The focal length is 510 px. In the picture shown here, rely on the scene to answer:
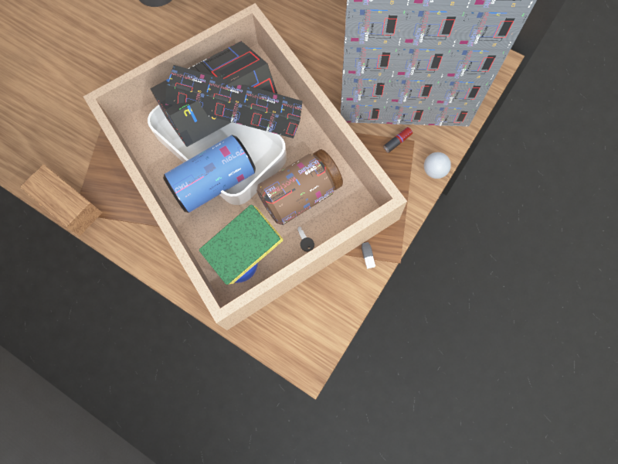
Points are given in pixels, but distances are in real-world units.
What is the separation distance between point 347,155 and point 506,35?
0.267m

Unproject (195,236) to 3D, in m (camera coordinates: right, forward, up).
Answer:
(-0.170, 0.761, -0.006)

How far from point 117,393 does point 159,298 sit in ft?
0.863

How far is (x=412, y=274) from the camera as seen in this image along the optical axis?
4.594ft

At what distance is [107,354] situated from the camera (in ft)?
4.457

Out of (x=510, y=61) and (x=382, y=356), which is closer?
(x=510, y=61)

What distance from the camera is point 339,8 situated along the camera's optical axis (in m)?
0.886

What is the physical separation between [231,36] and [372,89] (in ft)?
0.837

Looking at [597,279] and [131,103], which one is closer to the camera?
[131,103]

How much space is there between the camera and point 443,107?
29.95 inches

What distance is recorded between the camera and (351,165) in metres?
0.774

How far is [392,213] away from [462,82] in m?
0.204

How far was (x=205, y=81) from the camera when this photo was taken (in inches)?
28.20

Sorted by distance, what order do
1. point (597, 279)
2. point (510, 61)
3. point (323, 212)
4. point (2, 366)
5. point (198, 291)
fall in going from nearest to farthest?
point (198, 291) → point (323, 212) → point (510, 61) → point (2, 366) → point (597, 279)

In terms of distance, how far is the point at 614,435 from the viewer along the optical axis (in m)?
1.261

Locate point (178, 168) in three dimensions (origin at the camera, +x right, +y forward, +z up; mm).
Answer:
(-186, 726, 91)

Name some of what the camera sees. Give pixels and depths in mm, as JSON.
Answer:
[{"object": "jar", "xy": [300, 186], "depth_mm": 708}, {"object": "can", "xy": [209, 173], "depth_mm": 719}, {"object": "sponge", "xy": [240, 244], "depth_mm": 660}, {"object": "box", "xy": [235, 101], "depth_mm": 712}]

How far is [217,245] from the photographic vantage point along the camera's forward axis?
664 millimetres
